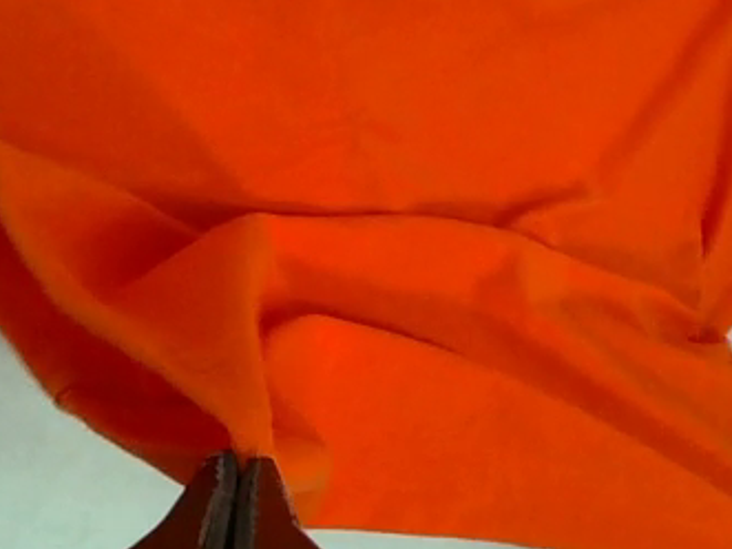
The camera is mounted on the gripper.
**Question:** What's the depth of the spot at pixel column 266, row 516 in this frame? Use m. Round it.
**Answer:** ~0.11 m.

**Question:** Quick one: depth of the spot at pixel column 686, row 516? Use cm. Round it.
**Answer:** ~41 cm.

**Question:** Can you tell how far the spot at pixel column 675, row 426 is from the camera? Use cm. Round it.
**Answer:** ~42 cm.

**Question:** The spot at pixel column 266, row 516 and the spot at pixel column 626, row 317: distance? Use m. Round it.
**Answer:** ~0.39 m.

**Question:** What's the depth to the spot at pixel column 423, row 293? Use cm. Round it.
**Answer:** ~38 cm.

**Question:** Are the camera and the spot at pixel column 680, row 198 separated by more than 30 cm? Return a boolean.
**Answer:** True

